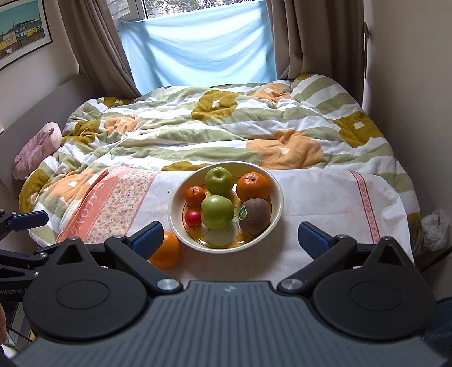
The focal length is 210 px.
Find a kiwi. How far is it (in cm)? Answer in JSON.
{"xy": [254, 213], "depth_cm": 30.7}
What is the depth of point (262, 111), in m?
0.88
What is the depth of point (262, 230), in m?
0.30
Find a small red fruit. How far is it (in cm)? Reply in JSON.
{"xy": [192, 217], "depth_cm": 34.1}
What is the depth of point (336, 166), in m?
0.64
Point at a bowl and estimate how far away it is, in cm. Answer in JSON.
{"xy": [237, 168], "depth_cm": 41.9}
